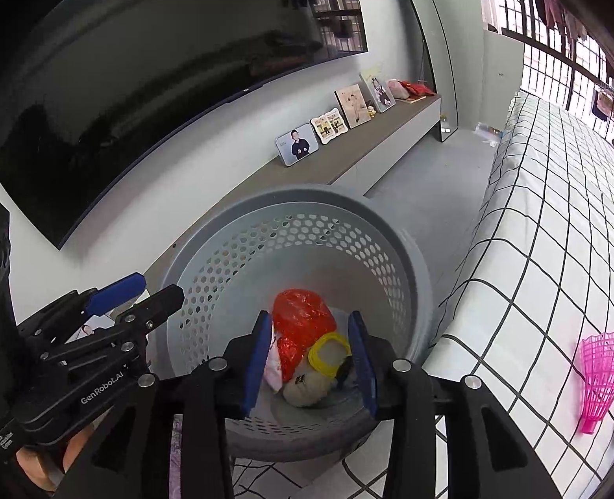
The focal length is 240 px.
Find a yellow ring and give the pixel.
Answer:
[327,349]

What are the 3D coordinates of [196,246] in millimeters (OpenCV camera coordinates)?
(-128, -5, 260)

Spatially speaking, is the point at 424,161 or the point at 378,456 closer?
the point at 378,456

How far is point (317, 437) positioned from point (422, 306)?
11.5 centimetres

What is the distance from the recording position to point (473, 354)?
0.342 ft

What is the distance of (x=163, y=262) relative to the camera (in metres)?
0.735

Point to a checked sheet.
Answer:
[544,230]

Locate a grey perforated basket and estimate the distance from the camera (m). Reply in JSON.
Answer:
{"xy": [308, 191], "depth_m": 0.256}

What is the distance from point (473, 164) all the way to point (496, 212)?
1553 millimetres

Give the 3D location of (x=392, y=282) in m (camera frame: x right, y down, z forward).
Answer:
(0.085, 0.032, 0.230)

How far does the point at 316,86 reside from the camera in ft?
2.892

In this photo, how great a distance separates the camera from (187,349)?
225 mm

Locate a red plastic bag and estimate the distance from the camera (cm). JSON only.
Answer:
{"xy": [300, 310], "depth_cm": 37.0}

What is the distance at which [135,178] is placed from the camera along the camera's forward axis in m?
0.587

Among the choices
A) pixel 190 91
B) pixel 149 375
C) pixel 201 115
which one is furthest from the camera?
pixel 201 115

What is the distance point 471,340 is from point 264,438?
152 millimetres

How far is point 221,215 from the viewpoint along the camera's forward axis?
0.267m

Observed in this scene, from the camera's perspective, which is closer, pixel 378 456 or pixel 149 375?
pixel 149 375

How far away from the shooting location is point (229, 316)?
322 millimetres

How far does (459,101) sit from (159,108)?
209.5 cm

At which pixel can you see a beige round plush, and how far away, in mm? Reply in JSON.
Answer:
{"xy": [308, 384], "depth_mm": 324}

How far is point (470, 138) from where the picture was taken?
4.837 ft
